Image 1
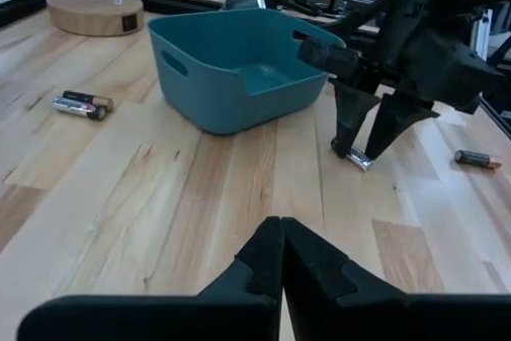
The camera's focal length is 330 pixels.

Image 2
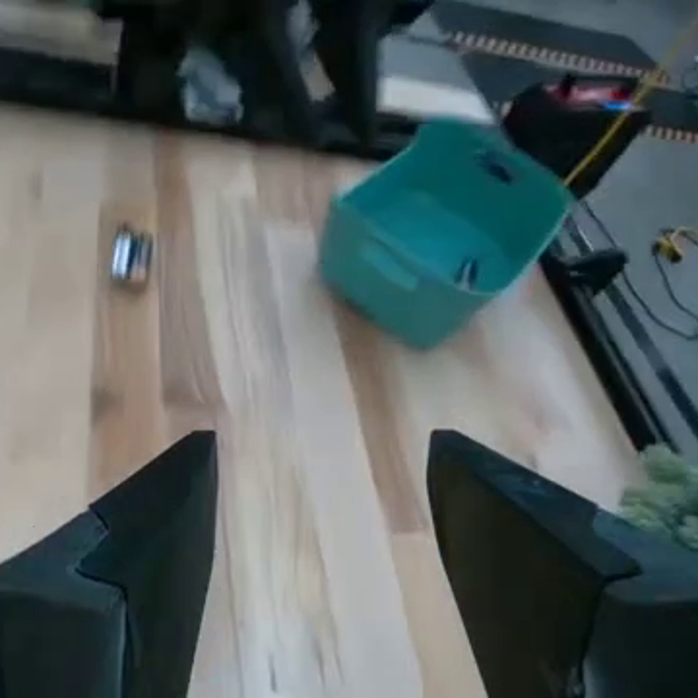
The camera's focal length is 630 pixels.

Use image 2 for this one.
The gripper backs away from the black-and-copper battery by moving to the right.
